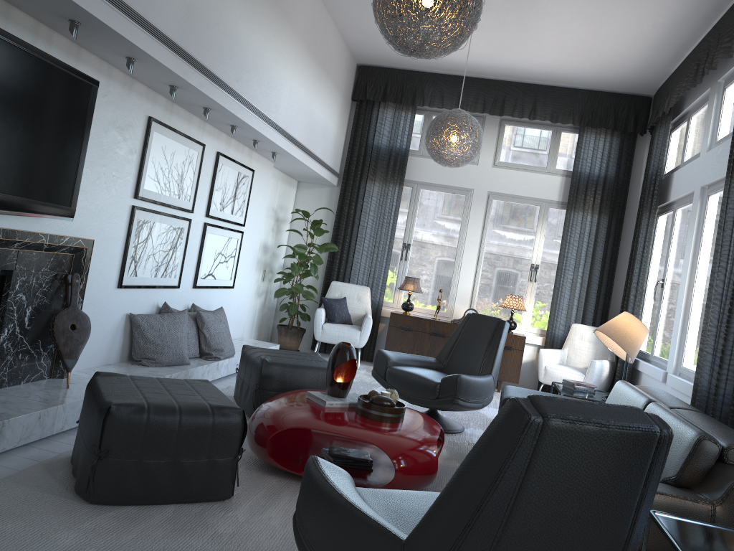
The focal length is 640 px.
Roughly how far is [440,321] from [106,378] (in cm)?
428

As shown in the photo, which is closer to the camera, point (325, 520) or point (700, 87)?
point (325, 520)

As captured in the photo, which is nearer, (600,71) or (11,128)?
(11,128)

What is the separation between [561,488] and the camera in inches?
49.7

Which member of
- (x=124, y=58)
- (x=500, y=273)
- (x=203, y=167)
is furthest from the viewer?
(x=500, y=273)

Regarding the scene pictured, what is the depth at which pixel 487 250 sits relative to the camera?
7021 mm

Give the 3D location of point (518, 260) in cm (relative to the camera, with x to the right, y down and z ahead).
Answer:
(166, 11, 695)

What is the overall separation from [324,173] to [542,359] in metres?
2.90

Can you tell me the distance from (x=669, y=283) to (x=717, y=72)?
1.78 m

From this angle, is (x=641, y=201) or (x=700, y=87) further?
(x=641, y=201)

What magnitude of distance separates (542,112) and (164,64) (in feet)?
15.0

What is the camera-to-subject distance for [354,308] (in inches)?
273

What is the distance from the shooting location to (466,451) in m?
3.93

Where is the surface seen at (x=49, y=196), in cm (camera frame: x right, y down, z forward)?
(-152, -26, 303)

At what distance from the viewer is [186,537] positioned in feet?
7.15

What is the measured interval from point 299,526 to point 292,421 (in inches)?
45.8

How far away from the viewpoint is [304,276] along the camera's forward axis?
700 cm

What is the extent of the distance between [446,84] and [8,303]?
5207 millimetres

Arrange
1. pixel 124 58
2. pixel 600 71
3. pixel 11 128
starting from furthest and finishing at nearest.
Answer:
pixel 600 71 → pixel 124 58 → pixel 11 128

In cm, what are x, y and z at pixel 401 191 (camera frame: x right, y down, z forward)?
(38, -65, 707)

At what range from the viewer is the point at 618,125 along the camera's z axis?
6.71m

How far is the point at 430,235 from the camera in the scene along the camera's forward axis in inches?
281

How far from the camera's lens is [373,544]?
1.46 meters
